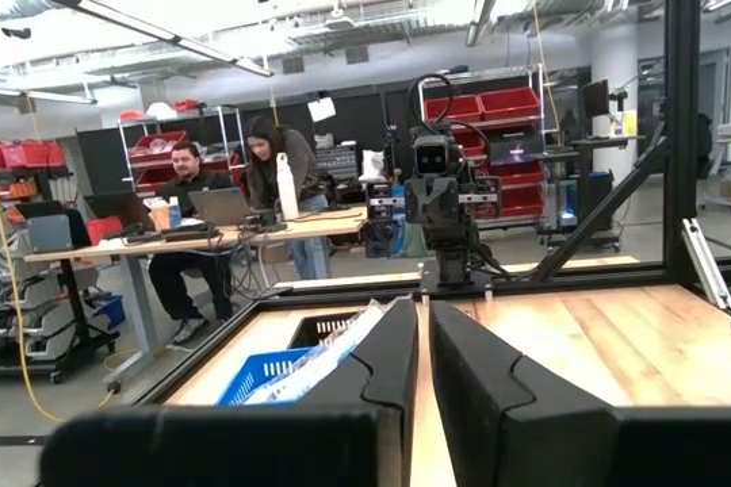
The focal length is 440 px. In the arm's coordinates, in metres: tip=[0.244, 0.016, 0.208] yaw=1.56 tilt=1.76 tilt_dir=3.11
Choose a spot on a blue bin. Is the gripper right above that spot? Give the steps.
Blue bin: pixel (264, 365)
Where the gripper would land: below the picture
Error right in the picture ~ -0.161 m
Error up in the picture ~ 0.359 m
Picture right, in the arm's axes = (cos(yaw), sin(yaw)) = (cos(1.56), sin(1.56)) = (0.011, 1.000)
Picture up, in the arm's axes = (-sin(yaw), cos(yaw)) = (-1.000, 0.011)
Move = error right * picture right + error up * picture up = -0.161 * (0.011, 1.000) + 0.359 * (-1.000, 0.011) = (-0.361, -0.157) m
Goal = tip + move = (0.244, 0.016) + (-0.361, -0.157) = (-0.117, -0.141) m
Distance to move = sqrt((-0.361)**2 + (-0.157)**2) = 0.394 m
Lined up (within 0.02 m)? 0.394 >= 0.02, so no
